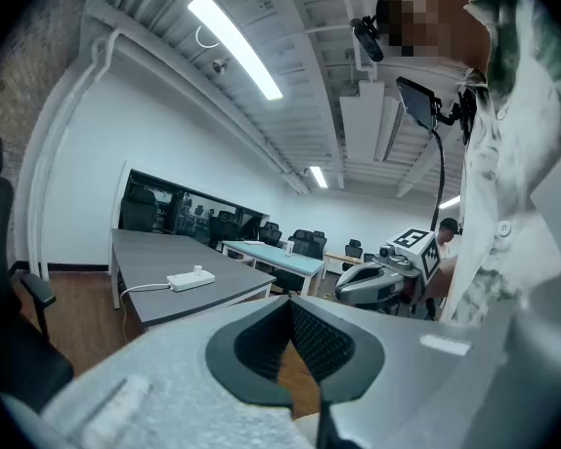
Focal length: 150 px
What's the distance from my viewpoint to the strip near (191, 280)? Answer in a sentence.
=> The strip near (191, 280) has a depth from the camera of 54.3 cm.
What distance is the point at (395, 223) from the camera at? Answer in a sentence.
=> The point at (395, 223) lies at roughly 319.6 cm from the camera.
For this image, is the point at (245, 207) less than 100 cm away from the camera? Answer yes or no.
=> no
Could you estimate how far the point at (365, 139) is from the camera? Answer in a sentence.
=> From where the picture was taken, the point at (365, 139) is about 167.8 cm away.
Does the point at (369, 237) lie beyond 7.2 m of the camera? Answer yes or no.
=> no
